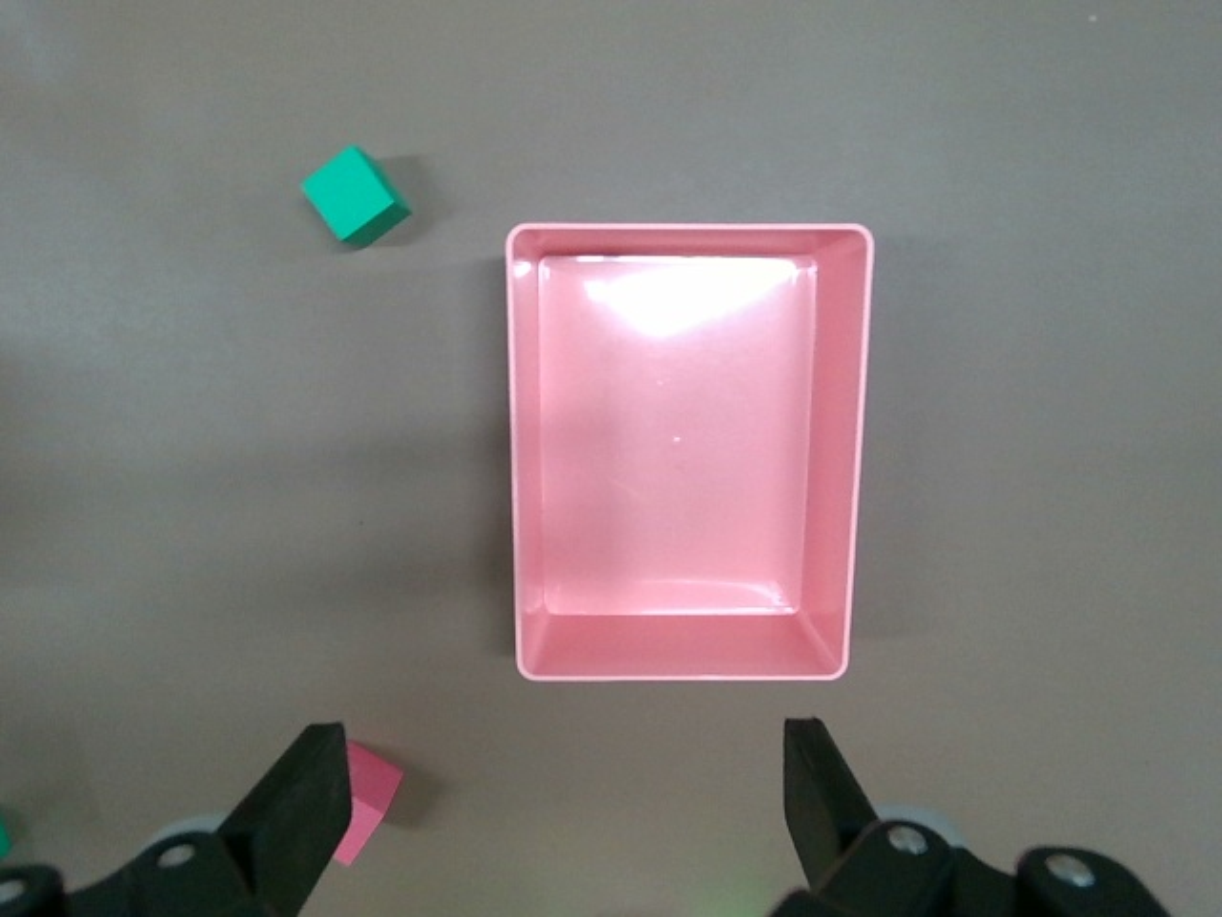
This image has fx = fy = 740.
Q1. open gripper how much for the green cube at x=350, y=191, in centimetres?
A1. It's about 5.4 centimetres across.

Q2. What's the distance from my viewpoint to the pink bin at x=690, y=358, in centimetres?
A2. The pink bin at x=690, y=358 sits about 59.1 centimetres away.

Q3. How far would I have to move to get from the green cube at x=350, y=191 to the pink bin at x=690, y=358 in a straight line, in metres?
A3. Close to 0.280 metres.

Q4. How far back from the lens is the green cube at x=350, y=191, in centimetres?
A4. I'd say 52.4 centimetres.

